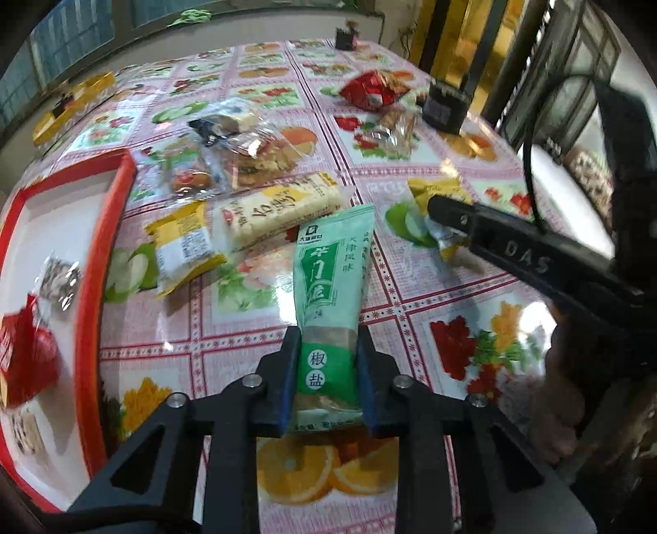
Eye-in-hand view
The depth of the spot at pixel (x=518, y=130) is 125 cm.
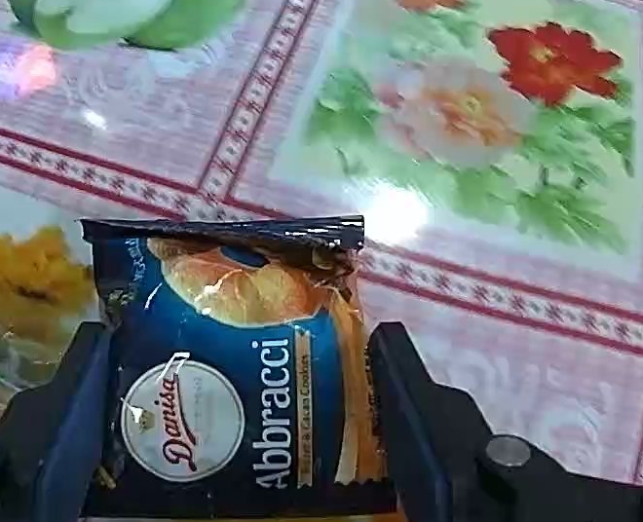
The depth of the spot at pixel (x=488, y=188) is 14 cm.
